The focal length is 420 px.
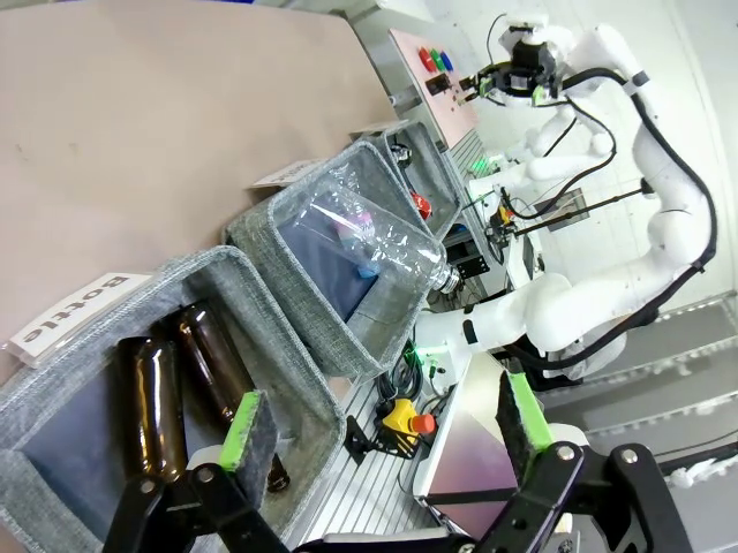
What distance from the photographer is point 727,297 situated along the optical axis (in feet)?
8.727

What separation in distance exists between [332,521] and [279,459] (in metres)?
0.311

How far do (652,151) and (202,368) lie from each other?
0.825 m

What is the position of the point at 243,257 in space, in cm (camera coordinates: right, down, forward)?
(-11.1, -2.2, 35.7)

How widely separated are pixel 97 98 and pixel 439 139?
1621 millimetres

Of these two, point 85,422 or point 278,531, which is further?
point 278,531

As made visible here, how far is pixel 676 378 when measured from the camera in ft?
8.228

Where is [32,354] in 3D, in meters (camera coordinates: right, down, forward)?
(-0.203, 0.043, 0.191)

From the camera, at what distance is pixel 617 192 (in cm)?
268.5

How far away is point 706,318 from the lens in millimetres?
2694

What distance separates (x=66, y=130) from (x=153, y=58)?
16.7 cm

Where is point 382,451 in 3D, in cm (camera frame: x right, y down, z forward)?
(2.2, 30.7, 72.1)

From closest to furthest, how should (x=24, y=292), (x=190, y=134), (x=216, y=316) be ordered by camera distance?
(x=24, y=292)
(x=216, y=316)
(x=190, y=134)

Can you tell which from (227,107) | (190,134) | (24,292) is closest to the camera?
(24,292)

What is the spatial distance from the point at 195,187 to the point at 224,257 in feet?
0.429

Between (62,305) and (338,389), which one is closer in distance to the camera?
(62,305)

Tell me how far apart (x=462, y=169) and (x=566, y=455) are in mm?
1947

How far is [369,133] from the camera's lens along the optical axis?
2.465ft

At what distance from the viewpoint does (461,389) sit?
41.56 inches

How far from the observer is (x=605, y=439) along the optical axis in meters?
2.547

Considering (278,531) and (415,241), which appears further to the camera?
(415,241)

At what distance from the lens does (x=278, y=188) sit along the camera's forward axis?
1.750 ft

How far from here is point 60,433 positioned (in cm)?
23.9
